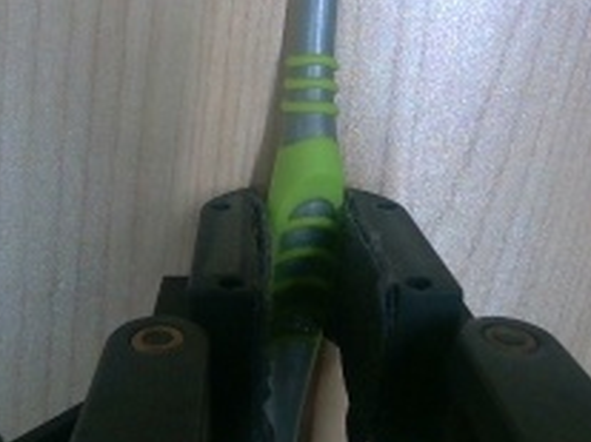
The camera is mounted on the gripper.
How far does the spot at (138, 369) lie from the point of view of this shot in centimeters? No need to be exact. Leave out the unit. -> 7
What is the Euclidean distance between the spot at (438, 423) and the spot at (266, 44) in centimeters? No need to be exact. Leave out the unit. -> 6
What's the depth to the spot at (75, 255) in centimeters? No need to be exact. Leave out the unit. -> 10
Between the spot at (438, 335) and the spot at (309, 35), what's the distance in centimeters? No need to be exact. Leave out the unit. -> 5
Tell me if the spot at (438, 423) is beyond 11 cm from the camera. -> No.
